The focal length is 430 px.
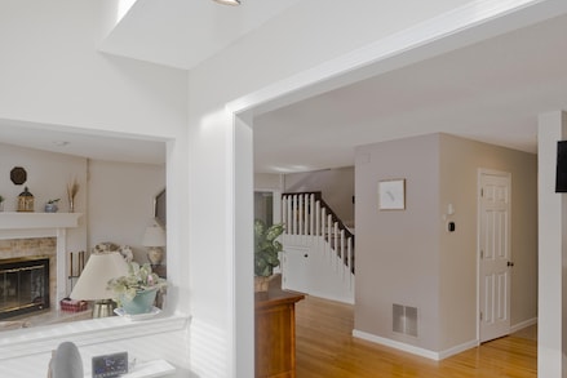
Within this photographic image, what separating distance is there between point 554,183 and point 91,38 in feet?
11.7

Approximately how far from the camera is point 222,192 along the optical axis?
7.60ft

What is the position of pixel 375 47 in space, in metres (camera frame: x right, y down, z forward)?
(0.31, -0.48, 1.54)

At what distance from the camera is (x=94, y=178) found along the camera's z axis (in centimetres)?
616

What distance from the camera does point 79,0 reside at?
91.7 inches

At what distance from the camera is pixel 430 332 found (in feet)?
14.7

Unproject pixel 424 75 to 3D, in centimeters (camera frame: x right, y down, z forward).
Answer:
(86, -70, 279)

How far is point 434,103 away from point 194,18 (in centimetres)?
211

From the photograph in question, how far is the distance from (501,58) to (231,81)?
1498 millimetres

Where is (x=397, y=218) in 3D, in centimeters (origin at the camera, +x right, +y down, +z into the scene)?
(126, 34, 487)

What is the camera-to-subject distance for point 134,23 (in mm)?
2064

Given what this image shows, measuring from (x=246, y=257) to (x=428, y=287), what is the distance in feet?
9.47

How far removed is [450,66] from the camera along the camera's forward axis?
2.62 m

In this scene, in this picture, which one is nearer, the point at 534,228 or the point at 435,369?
the point at 435,369

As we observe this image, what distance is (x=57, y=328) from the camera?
7.27ft

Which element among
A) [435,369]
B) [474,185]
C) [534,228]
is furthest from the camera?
[534,228]

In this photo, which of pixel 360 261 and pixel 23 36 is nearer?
pixel 23 36

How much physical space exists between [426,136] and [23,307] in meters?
5.22

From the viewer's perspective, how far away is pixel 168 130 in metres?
2.60

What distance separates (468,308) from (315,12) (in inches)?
161

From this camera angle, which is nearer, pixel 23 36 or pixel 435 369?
pixel 23 36

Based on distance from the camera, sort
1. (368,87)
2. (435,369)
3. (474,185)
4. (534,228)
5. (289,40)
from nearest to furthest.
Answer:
(289,40)
(368,87)
(435,369)
(474,185)
(534,228)

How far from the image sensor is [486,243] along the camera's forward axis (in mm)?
5088
